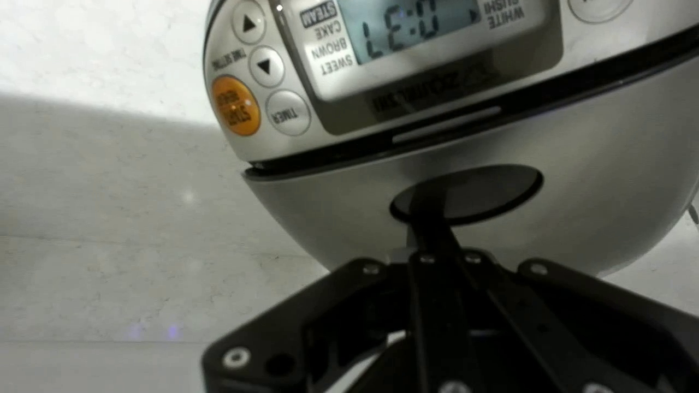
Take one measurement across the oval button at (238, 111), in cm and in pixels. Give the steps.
Real size: about 2.6 cm
Edges: (223, 75), (248, 135)
Size in the image = sqrt((248 - 223)^2 + (135 - 75)^2) = 65 px
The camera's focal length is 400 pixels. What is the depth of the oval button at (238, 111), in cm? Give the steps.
Depth = focal length * real size / size in the image = 400 * 2.6 / 65 = 16.0 cm
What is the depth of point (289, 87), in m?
0.15
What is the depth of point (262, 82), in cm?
15.1
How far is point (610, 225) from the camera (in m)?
0.18
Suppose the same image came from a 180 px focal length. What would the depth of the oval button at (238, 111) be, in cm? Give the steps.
Depth = focal length * real size / size in the image = 180 * 2.6 / 65 = 7.2 cm
